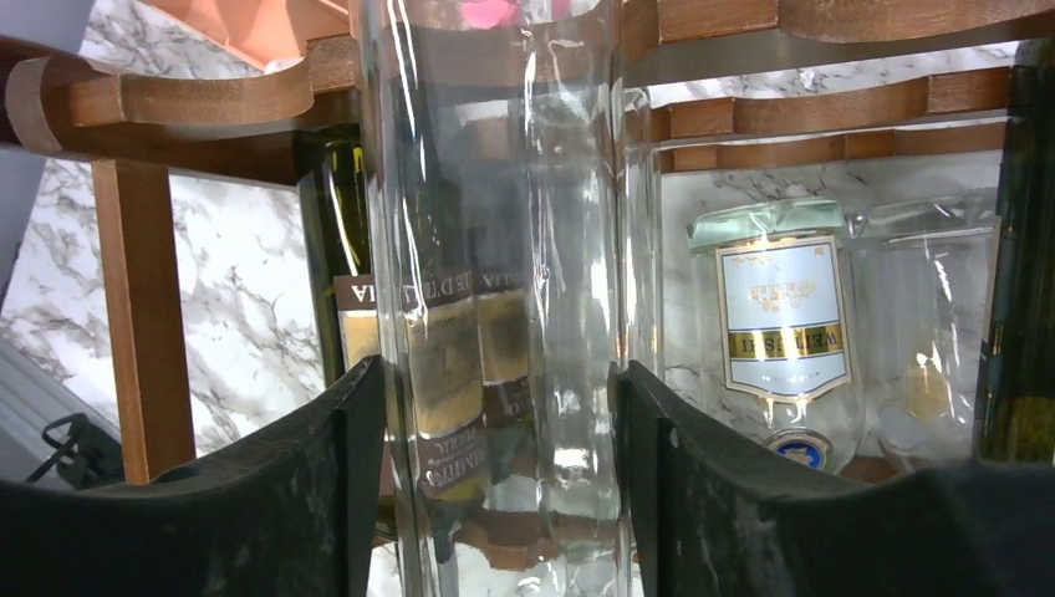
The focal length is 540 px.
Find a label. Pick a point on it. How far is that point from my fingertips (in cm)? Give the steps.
Where the fingertips would meet: pixel (511, 370), depth ~ 14.9 cm
Label: pixel (785, 351), depth ~ 28.4 cm
Forward = object depth - fingertip depth = 28.4 - 14.9 = 13.5 cm
Right of the fingertips ~ 14.0 cm
Down from the fingertips ~ 0.7 cm
Distance = sqrt(forward**2 + right**2 + down**2) = sqrt(13.5**2 + 14.0**2 + 0.7**2) = 19.5 cm
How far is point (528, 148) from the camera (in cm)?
10.7
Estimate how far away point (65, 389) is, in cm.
55.6
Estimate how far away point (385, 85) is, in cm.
10.5
